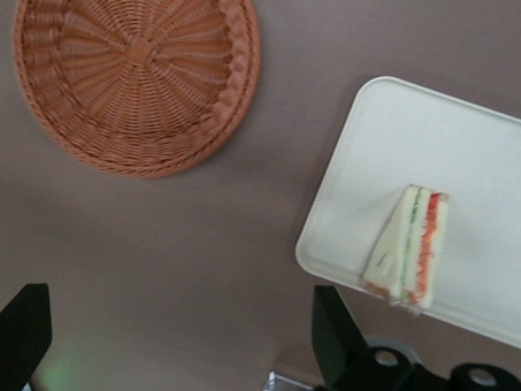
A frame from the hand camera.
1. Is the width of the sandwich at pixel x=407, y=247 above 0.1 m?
No
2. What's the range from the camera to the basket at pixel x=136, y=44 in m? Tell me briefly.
0.540 m, roughly.
